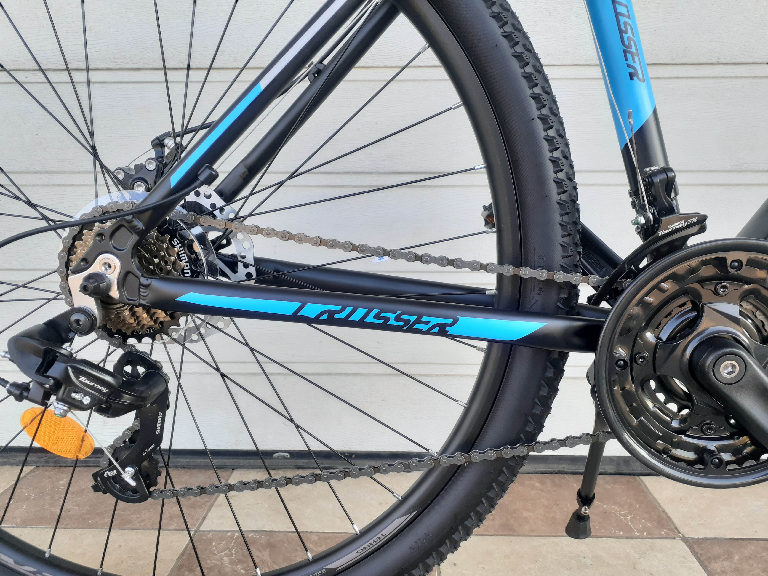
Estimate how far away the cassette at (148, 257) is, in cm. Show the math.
Opposite edges: (123, 202), (123, 340)
Physical size ≈ 10.9 cm
Apparent size = 340 − 202 = 138 px
Focal length ≈ 600 px
Depth = focal length × physical size ÷ apparent size = 600 × 10.9 ÷ 138 = 47.4 cm
